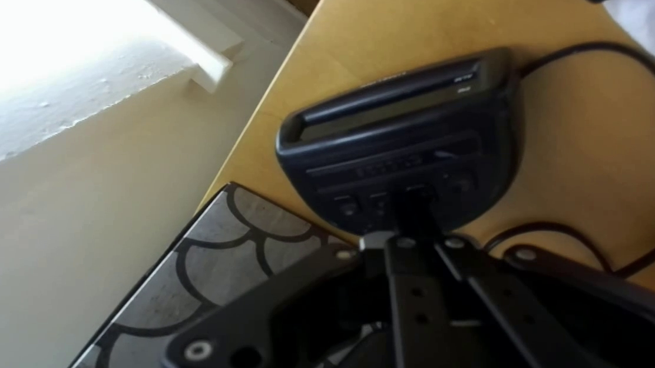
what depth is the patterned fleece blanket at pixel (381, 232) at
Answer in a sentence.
I can't tell, because I don't see any patterned fleece blanket.
